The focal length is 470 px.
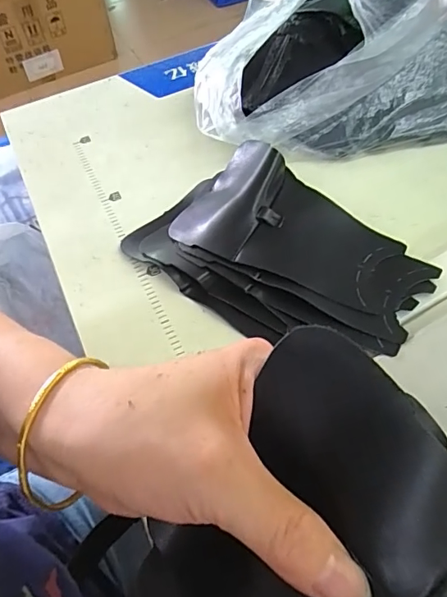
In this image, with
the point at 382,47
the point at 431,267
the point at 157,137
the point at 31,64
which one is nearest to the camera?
the point at 431,267

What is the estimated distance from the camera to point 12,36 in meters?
1.626

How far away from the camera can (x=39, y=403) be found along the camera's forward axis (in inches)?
7.10

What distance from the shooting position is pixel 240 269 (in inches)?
14.02

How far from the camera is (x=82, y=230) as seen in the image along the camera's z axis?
0.417 metres

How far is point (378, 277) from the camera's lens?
353 millimetres

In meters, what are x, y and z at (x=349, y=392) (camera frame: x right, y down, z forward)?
(0.042, 0.031, 0.161)

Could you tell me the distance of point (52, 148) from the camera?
19.22 inches

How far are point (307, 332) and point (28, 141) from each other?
445mm

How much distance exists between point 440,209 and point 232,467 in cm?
34.4

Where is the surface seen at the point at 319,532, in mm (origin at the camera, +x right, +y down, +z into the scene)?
(30, 72, 156)

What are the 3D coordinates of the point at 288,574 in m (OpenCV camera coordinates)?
(0.019, 0.083, 0.153)

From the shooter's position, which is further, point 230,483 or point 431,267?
point 431,267

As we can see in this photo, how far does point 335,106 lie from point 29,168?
0.313m

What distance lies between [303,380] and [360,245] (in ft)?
0.744

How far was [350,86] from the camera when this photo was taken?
0.425 meters

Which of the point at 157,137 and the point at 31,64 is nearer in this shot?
the point at 157,137

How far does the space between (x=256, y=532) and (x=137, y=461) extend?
0.138 feet

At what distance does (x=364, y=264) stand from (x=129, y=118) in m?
0.311

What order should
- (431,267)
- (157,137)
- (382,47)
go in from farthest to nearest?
1. (157,137)
2. (382,47)
3. (431,267)

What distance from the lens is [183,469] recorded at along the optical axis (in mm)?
150

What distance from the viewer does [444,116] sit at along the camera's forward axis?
0.449 m

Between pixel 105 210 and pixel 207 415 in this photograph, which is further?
pixel 105 210
